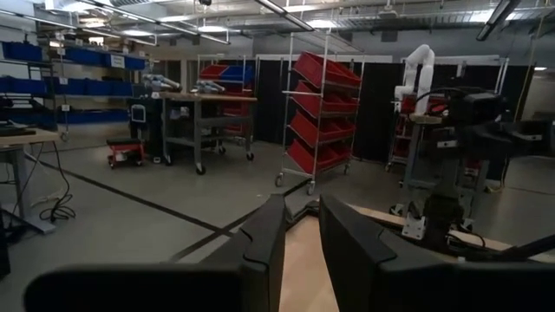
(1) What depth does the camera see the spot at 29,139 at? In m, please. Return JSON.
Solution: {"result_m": 1.79}
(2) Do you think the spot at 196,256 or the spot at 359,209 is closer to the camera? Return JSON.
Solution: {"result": "spot at 359,209"}
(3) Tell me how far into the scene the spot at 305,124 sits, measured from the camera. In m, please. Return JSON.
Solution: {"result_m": 3.33}
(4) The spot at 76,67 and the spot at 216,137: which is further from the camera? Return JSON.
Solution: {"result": "spot at 76,67"}
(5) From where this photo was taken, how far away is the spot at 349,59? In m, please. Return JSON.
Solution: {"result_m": 4.54}
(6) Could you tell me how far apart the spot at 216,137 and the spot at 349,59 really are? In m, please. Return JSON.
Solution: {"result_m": 2.47}
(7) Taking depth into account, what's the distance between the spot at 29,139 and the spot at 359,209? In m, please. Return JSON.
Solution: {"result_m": 2.08}
